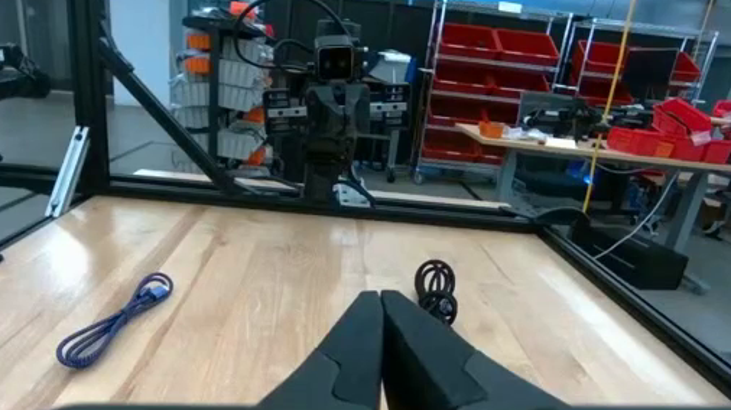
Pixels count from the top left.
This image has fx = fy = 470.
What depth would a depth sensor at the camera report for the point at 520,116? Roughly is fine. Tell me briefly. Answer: Depth: 113 inches.
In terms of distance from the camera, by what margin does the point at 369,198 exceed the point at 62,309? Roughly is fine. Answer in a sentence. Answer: It's 15 inches farther away.
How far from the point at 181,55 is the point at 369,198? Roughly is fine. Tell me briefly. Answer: Best guess: 89 inches.
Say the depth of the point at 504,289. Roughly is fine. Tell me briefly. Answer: Roughly 22 inches.
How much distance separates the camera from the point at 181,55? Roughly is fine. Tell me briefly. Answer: 103 inches from the camera.
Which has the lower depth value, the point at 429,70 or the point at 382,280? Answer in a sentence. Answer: I'd say the point at 382,280.
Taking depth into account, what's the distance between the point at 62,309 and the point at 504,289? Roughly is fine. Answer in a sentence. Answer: They're about 19 inches apart.
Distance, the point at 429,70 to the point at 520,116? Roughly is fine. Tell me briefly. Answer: Estimated: 60 inches.
